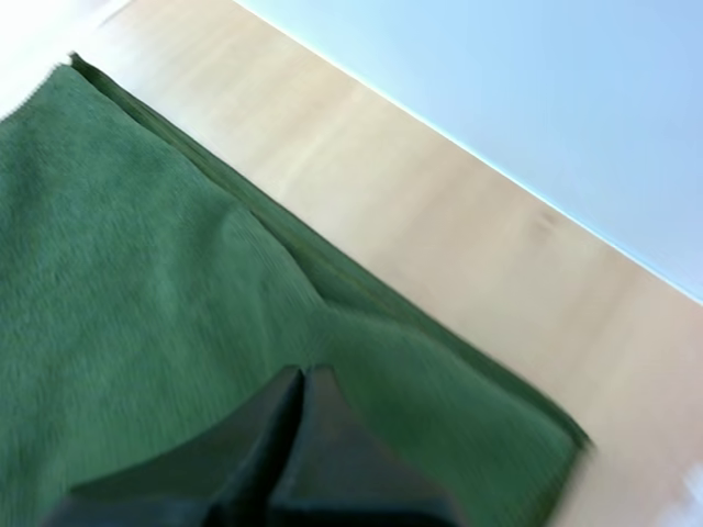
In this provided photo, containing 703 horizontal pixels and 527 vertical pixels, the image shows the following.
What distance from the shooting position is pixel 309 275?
8.43 inches

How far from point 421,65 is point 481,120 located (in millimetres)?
42

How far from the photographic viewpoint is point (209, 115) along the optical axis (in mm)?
262

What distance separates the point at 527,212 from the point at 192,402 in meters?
0.18

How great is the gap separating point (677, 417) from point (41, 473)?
0.874 feet

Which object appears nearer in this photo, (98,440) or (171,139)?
(98,440)

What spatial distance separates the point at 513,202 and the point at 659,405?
0.11 meters

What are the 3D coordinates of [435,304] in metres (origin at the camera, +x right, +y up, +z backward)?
(0.037, -0.017, -0.199)

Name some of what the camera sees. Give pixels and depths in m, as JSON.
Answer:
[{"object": "towel", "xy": [132, 275], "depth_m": 0.221}]

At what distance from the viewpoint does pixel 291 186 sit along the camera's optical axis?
0.769ft

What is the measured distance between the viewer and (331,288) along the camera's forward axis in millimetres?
210

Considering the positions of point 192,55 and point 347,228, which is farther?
point 192,55

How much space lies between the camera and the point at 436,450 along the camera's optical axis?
16.9 centimetres

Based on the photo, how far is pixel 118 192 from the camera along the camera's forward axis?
248 mm

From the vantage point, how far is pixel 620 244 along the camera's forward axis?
197 millimetres

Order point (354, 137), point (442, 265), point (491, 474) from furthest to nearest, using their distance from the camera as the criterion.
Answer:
point (354, 137) → point (442, 265) → point (491, 474)

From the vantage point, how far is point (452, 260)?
0.21 m

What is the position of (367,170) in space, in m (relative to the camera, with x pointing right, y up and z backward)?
(0.006, 0.053, -0.232)
